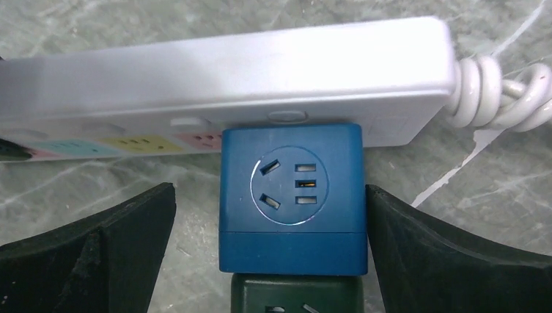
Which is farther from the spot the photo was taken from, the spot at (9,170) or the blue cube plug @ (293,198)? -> The spot at (9,170).
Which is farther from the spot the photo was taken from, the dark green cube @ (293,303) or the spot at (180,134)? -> The spot at (180,134).
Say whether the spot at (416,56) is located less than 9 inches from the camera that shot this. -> Yes.
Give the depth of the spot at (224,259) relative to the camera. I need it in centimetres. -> Approximately 12.6 centimetres.
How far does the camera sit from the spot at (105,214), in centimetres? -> Approximately 10.6 centimetres.
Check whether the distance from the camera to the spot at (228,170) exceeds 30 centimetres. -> No.
